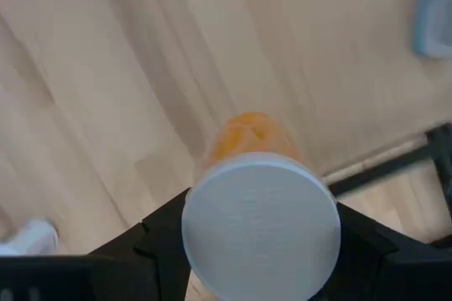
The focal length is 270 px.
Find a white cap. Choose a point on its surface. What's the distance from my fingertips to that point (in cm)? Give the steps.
Where the fingertips would meet: pixel (252, 197), depth ≈ 10.9 cm
White cap: pixel (260, 225), depth ≈ 7.7 cm
Forward = object depth - fingertip depth = 7.7 - 10.9 = -3.2 cm
Right of the fingertips ≈ -0.1 cm
Down from the fingertips ≈ 0.2 cm
Straight-line distance = sqrt(forward^2 + right^2 + down^2) = sqrt((-3.2)^2 + (-0.1)^2 + 0.2^2) = 3.2 cm
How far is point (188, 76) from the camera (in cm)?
31.6
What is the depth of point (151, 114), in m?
0.325
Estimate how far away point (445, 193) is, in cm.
34.0
